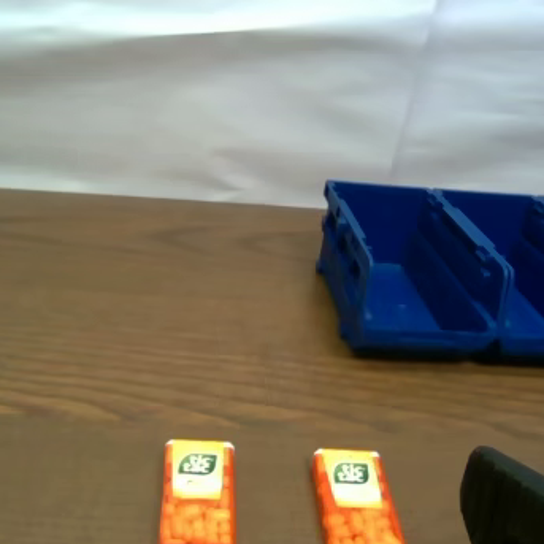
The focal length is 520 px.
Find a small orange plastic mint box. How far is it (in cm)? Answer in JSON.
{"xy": [199, 498], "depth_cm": 26.0}
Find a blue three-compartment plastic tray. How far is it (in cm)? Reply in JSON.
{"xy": [533, 264], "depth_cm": 45.5}
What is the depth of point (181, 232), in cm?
53.9
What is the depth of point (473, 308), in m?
0.372
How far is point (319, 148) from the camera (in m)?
0.569
